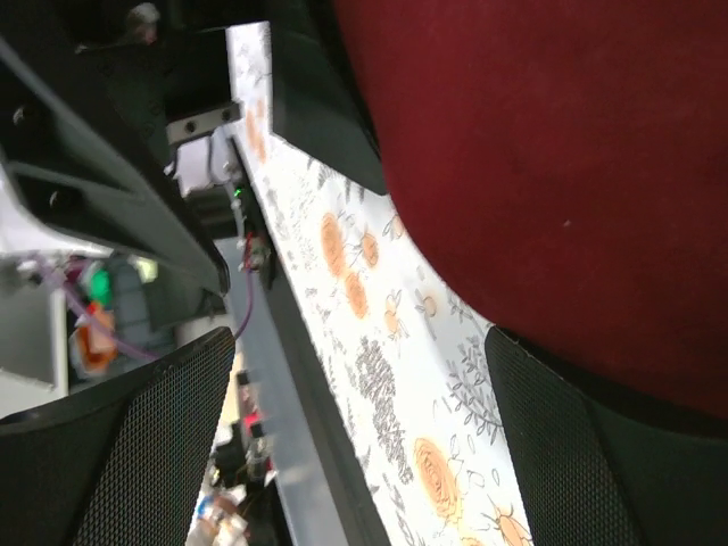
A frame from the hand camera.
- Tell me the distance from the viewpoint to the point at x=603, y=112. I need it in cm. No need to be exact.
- Around 9 cm.
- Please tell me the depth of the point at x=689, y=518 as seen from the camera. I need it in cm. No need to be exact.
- About 6 cm.
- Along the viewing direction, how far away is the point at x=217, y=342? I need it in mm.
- It's roughly 131 mm from the lens.
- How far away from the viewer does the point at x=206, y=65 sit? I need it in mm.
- I'd estimate 196 mm.
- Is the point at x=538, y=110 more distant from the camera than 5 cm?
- Yes
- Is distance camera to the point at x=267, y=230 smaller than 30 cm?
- No
